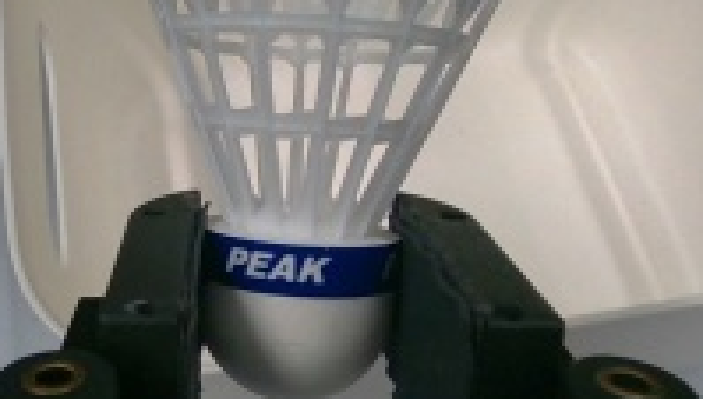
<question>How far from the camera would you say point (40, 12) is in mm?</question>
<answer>229</answer>
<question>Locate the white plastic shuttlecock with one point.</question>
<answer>(337, 40)</answer>
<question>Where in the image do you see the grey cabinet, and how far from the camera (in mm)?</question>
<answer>no grey cabinet in this image</answer>
